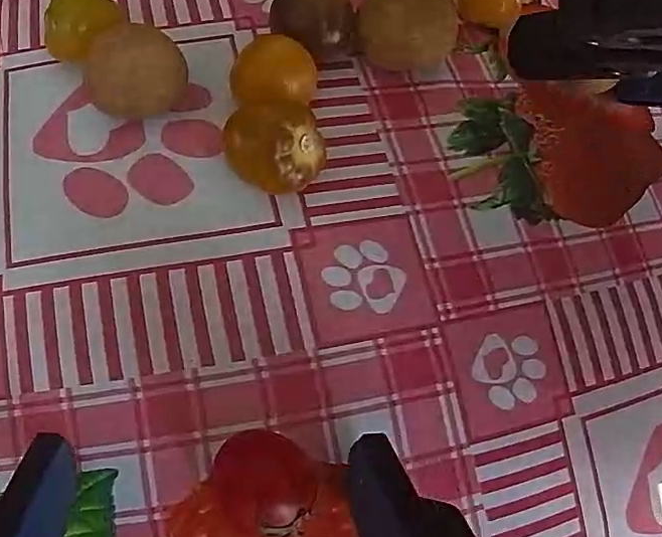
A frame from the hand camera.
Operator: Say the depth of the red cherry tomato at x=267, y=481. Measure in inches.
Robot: 4.3
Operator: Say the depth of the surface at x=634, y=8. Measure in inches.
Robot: 3.1
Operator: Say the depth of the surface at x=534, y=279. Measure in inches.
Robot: 6.0
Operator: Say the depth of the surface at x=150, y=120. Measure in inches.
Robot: 5.8
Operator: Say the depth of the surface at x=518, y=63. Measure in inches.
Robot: 6.5
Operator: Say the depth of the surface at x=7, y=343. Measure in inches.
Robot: 4.7
